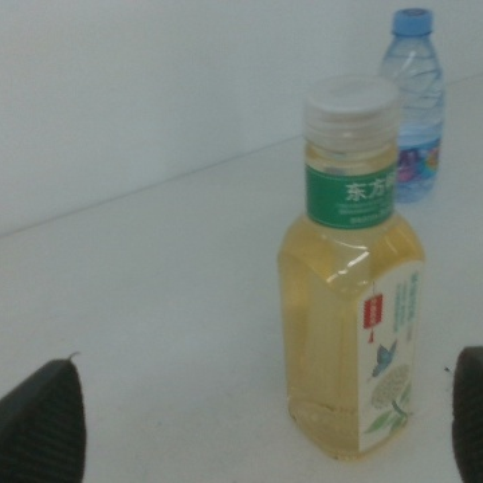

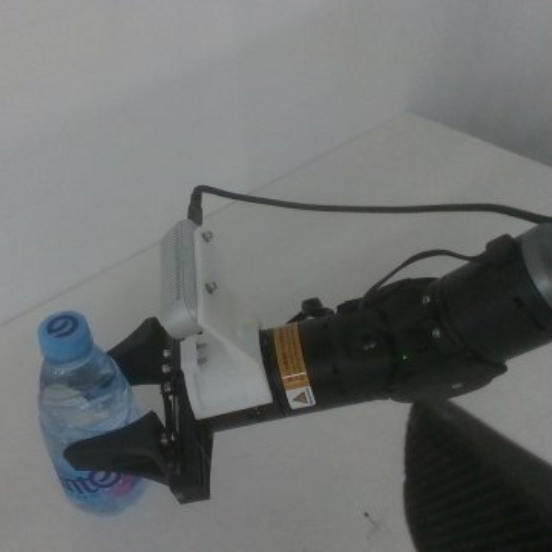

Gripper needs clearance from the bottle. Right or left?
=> right
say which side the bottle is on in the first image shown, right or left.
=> right
